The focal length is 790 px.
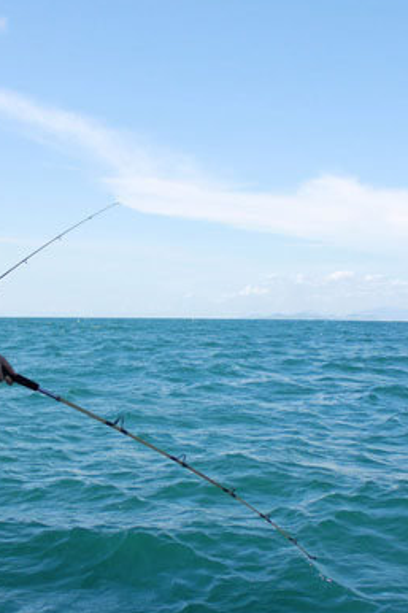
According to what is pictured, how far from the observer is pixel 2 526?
912 centimetres

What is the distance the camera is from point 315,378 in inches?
1063

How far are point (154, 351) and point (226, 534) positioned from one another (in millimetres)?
32071

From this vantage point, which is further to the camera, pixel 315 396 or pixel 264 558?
pixel 315 396

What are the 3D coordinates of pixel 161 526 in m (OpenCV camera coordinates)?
(-0.52, 2.66, 9.37)

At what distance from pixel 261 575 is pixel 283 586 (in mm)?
335

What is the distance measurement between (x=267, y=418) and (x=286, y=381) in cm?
803

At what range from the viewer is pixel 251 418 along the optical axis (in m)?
17.8

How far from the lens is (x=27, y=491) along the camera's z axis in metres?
10.9

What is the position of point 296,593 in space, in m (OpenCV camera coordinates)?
(0.88, 2.75, 7.44)

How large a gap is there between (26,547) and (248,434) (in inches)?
308

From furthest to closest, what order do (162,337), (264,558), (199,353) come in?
1. (162,337)
2. (199,353)
3. (264,558)

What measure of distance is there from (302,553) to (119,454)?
5.81 meters

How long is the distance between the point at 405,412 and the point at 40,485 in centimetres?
1081

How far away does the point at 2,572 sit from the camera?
7.57 m

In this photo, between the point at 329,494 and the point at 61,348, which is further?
the point at 61,348

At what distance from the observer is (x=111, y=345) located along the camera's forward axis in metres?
46.5

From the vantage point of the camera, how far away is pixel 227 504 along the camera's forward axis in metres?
10.9

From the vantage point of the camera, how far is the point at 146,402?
19.8 meters

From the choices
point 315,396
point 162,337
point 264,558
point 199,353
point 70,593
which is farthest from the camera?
point 162,337

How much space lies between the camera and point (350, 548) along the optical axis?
8920 mm

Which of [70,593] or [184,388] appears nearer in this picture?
[70,593]

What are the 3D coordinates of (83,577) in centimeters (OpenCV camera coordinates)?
(-120, 271, 766)
